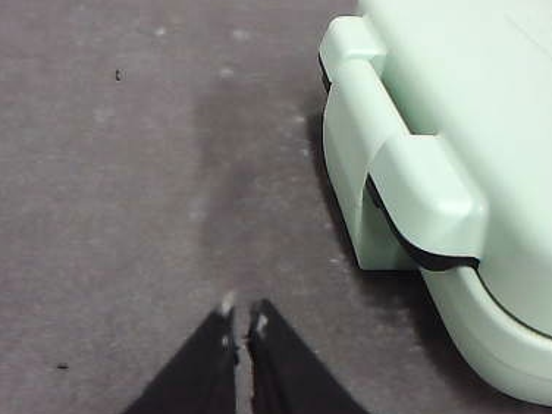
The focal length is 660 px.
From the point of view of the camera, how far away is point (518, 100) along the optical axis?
0.903 feet

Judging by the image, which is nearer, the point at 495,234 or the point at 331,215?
the point at 495,234

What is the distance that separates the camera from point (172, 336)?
27.2cm

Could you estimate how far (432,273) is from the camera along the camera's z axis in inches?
10.66

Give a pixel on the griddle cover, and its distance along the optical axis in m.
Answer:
(527, 149), 0.247 m

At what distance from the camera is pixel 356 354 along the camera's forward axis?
27.6 cm

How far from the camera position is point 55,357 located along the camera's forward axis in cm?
25.7

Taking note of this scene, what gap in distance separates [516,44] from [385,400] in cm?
17.9

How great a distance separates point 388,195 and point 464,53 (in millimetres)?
97

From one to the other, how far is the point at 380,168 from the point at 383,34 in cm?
9.8

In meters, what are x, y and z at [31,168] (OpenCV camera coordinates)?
(-0.131, -0.021, 0.352)

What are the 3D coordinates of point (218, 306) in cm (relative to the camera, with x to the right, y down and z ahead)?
(-2.5, 4.2, 28.6)

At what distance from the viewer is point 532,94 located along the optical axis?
11.06 inches

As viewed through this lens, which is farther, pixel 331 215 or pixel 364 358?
pixel 331 215

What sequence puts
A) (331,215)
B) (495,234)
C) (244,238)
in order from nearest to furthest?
(495,234), (244,238), (331,215)

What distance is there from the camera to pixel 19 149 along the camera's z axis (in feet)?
1.198

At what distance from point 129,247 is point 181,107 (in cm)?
13.8

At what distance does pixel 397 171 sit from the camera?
252mm
